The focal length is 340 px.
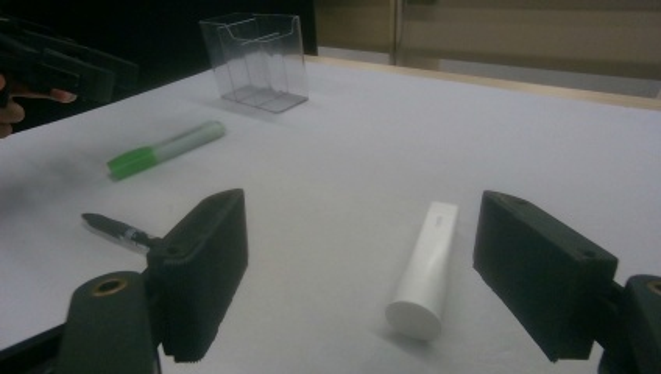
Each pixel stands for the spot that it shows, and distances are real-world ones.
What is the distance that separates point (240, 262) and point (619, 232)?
0.243 m

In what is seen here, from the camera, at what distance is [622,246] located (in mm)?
205

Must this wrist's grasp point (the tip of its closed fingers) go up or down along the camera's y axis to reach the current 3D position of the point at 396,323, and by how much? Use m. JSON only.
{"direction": "down", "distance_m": 0.061}

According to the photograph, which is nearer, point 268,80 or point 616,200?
point 616,200

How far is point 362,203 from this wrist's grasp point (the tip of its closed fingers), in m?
0.152

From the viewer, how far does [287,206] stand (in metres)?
0.267

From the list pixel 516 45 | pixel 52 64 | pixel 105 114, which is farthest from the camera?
pixel 516 45

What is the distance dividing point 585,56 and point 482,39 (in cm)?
41.0

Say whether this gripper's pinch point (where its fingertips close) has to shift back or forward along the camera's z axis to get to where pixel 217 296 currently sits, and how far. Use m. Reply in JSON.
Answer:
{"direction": "back", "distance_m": 0.037}

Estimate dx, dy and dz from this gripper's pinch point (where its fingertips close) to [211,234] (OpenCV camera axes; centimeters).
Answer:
(-3.4, 0.4, -4.0)

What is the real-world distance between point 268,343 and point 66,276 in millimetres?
154

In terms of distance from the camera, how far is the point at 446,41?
1.631 m

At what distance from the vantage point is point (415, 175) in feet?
0.943

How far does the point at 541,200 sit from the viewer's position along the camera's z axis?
248mm

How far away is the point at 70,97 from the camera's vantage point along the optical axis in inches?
10.84

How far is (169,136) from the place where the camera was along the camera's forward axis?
0.392 m

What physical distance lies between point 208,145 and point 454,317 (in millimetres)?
294

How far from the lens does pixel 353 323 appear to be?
0.180 m

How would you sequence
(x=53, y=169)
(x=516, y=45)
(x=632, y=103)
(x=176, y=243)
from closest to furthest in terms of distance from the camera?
(x=176, y=243)
(x=53, y=169)
(x=632, y=103)
(x=516, y=45)

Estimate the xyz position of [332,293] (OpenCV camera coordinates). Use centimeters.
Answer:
(0.2, 6.2, 19.6)

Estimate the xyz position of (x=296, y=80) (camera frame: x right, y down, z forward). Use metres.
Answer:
(-0.042, -0.137, 0.434)

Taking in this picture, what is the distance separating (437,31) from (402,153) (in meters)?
1.558

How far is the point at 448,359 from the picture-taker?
160 mm

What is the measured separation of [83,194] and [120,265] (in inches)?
4.79

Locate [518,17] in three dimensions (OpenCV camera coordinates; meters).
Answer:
(0.799, -0.717, 1.425)
